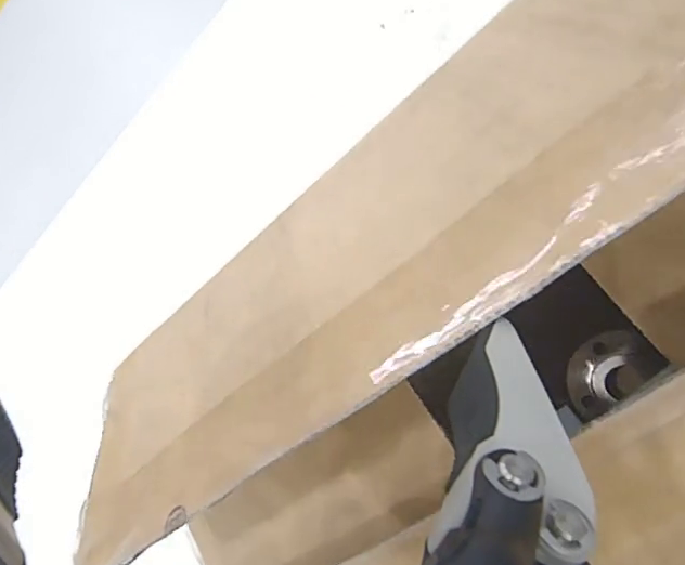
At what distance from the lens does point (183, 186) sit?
45.6 centimetres

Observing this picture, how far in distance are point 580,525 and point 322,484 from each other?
12.0 centimetres

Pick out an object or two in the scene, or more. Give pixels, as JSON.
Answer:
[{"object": "metal ring", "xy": [602, 368]}]

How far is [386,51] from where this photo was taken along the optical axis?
40.1cm

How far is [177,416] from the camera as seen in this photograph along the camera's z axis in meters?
0.185

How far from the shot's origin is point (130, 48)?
1.413 m

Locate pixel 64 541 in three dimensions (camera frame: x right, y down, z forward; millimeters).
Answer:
(-262, 252, 446)

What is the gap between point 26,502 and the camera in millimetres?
472

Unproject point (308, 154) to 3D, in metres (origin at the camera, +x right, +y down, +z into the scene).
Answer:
(-0.027, -0.100, 0.413)

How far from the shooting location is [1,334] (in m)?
0.527

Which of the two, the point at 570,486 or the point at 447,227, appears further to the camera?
the point at 447,227

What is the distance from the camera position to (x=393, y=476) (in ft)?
0.602

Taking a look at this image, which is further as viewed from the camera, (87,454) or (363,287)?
(87,454)

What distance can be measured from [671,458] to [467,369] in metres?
0.075

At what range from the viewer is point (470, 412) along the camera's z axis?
0.109 metres

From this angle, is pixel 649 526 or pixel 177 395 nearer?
pixel 649 526

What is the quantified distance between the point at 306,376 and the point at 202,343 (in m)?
0.075

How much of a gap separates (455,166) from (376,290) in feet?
0.145
